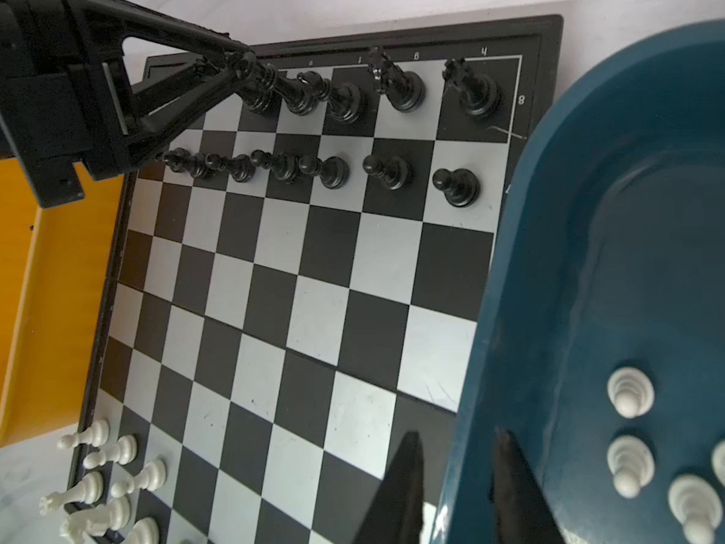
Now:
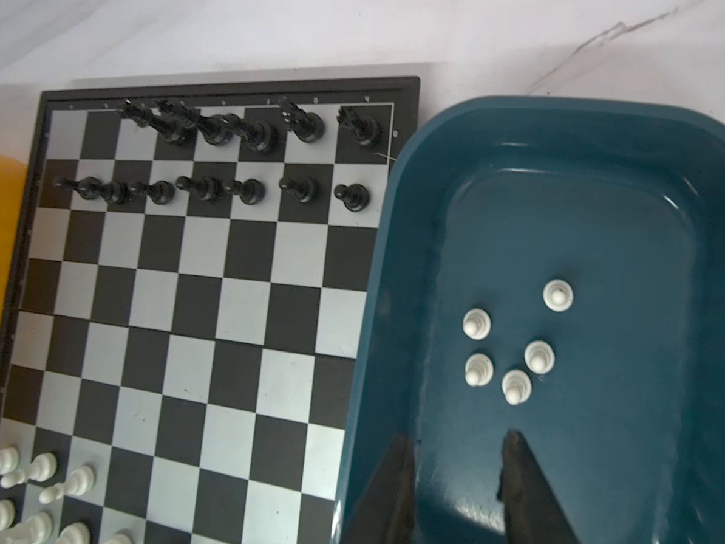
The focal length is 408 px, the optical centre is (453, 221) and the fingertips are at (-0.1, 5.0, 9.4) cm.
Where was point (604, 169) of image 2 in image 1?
out of view
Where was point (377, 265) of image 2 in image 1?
[494, 288]
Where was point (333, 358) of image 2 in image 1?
[419, 402]
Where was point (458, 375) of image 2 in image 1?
[595, 461]
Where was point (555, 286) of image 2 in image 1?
out of view
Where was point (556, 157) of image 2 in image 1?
out of view
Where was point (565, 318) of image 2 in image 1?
out of view
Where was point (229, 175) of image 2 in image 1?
[312, 152]
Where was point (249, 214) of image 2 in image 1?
[331, 200]
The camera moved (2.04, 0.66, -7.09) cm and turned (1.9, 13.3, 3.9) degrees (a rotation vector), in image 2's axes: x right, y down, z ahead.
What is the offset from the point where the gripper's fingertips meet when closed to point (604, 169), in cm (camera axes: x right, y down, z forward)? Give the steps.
Same point in image 1: out of view, so can't triangulate
Depth by eye ≈ 22.4 cm
Right of the camera ≈ 8.3 cm
Down from the camera ≈ -2.7 cm
From the fingertips = (right, down, depth) − fingertips = (8.3, -2.7, 22.4) − (-0.1, 5.0, 9.4) = (8.4, -7.7, 13.0) cm
If I closed now, would that point be between the fingertips? no
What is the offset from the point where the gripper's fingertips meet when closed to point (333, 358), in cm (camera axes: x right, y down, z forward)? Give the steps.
Same point in image 1: (419, 402)
Lens distortion: small
With the camera's turn undone = (419, 402) rotated by (-1.9, -13.3, -3.9) degrees = (333, 432)
Shift in y = 432 − 358 = 74 px
Pixels from centre = 432 − 221 = 211 px
Depth = (focal length × move down − pixels from centre × move ahead) ÷ shift = (408 × 0.66 − 211 × (-7.09)) ÷ 74 = (269.28 − (-1495.99)) ÷ 74 = 1765.27 ÷ 74 = 23.9 cm
Right of the camera ≈ -7.1 cm
Down from the camera ≈ 7.5 cm
From the fingertips = (right, down, depth) − fingertips = (-7.1, 7.5, 23.9) − (-0.1, 5.0, 9.4) = (-7.0, 2.5, 14.5) cm
If I closed now, would that point be between the fingertips? no
